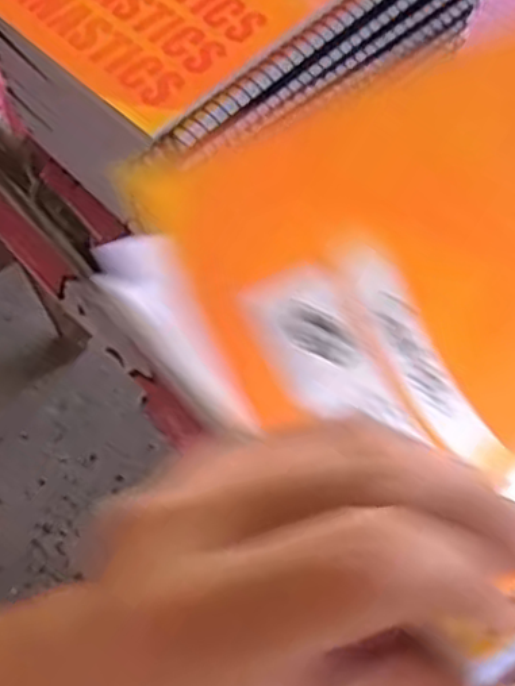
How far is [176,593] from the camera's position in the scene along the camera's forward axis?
0.530 ft

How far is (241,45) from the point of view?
1.217 ft

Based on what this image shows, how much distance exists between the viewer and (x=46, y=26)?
37.7 cm

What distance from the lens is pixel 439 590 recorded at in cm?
15.7

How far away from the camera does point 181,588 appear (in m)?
0.161

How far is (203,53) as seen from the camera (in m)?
0.369

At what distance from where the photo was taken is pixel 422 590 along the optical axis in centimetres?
15.6

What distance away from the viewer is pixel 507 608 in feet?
0.531
